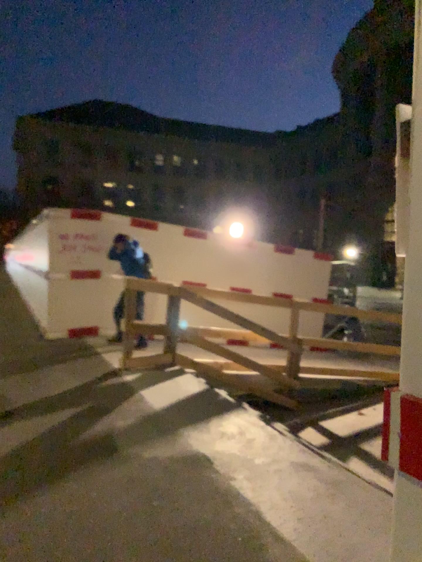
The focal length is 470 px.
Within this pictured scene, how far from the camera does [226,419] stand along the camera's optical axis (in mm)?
3795

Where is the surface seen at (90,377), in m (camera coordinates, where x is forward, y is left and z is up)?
(4.93, 1.25, -1.07)

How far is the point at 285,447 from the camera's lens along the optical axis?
3.28 meters

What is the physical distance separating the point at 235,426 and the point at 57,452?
4.29ft

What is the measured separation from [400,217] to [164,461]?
8.58ft

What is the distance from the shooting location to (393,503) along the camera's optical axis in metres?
0.91

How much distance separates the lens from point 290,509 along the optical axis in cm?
251

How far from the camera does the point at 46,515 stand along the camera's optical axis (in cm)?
247

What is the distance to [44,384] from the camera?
467 cm

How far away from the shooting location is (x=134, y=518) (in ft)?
7.98

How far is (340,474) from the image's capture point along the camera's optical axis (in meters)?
2.89

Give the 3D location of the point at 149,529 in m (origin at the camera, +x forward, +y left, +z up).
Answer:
(2.33, 0.30, -1.26)

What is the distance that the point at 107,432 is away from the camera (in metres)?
3.55

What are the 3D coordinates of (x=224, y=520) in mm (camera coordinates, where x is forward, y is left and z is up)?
(2402, -71, -1248)
